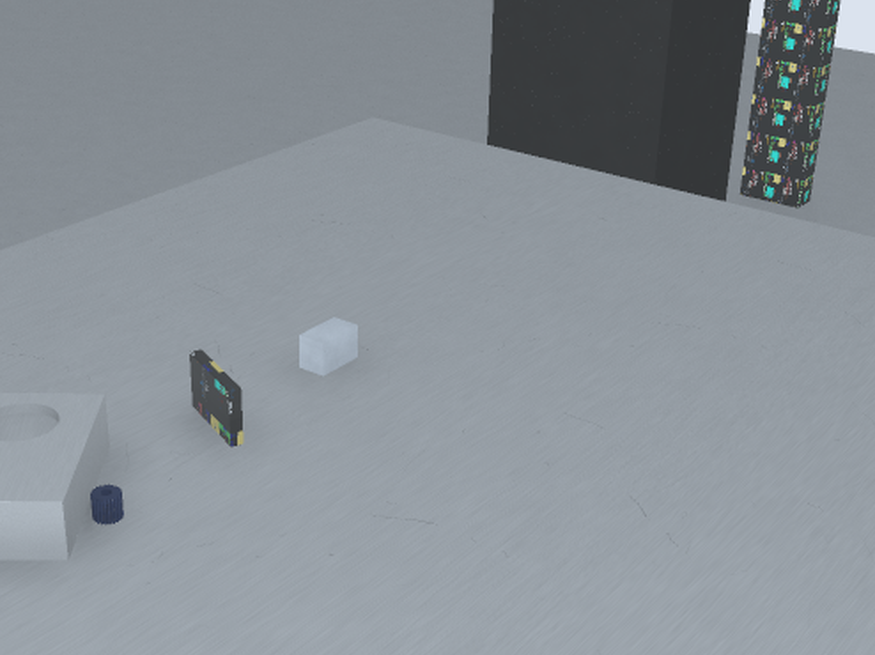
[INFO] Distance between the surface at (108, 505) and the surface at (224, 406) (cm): 13
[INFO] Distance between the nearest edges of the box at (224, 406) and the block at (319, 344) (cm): 9
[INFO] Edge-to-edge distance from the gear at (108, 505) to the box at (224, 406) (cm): 11
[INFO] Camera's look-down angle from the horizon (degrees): 25
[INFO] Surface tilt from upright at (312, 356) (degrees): 0
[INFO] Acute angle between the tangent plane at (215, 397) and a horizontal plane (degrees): 90
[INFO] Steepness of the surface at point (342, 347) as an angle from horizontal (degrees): 90
